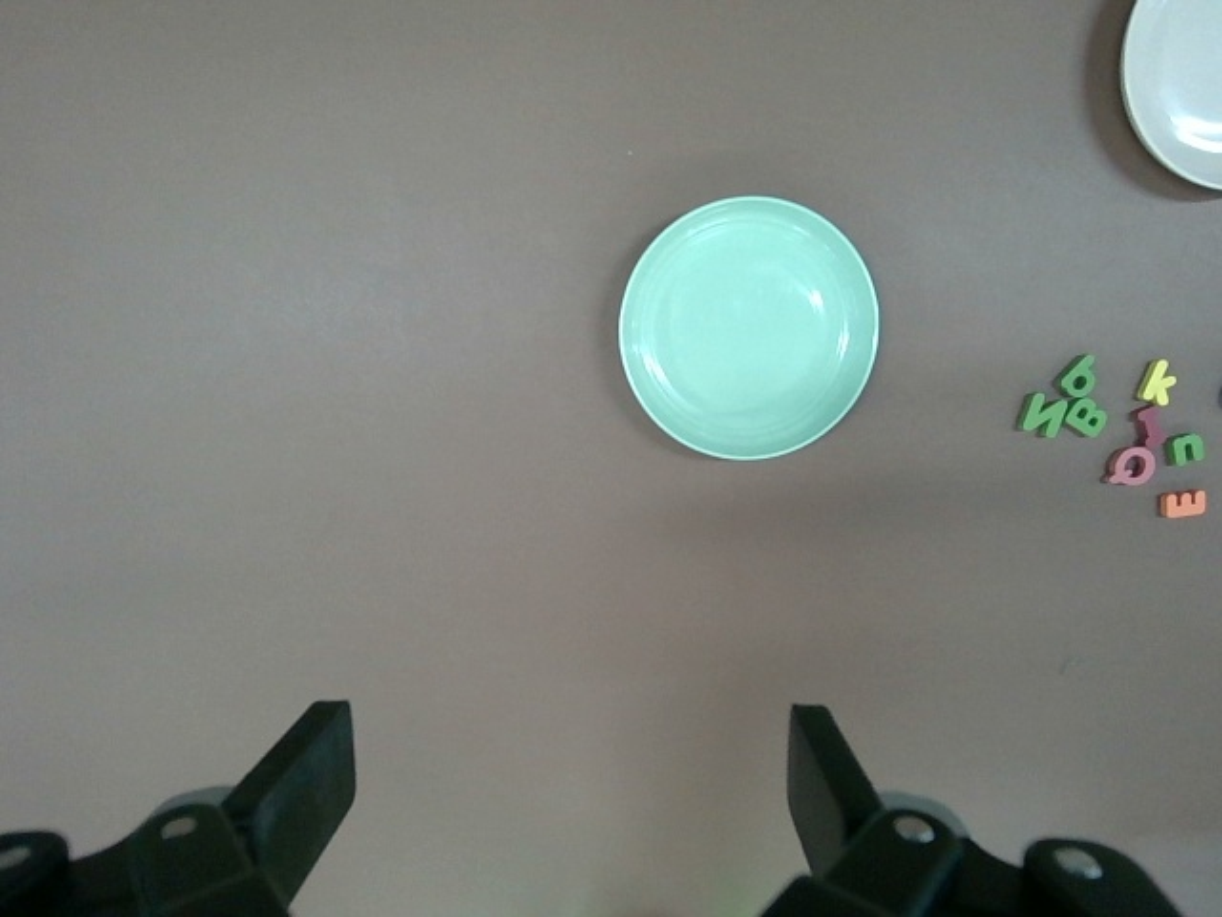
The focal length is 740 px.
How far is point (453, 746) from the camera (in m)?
0.655
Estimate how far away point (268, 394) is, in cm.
60.1
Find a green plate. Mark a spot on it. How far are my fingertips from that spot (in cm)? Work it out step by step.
Where the fingertips would meet: pixel (570, 746), depth ≈ 16.4 cm
Green plate: pixel (749, 316), depth ≈ 58.8 cm
Forward = object depth − fingertip depth = 58.8 − 16.4 = 42.4 cm
Right of the fingertips ≈ 11.5 cm
Down from the fingertips ≈ -18.2 cm
Total distance = √(forward² + right² + down²) = √(42.4² + 11.5² + (-18.2)²) = 47.6 cm
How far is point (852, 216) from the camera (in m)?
0.579
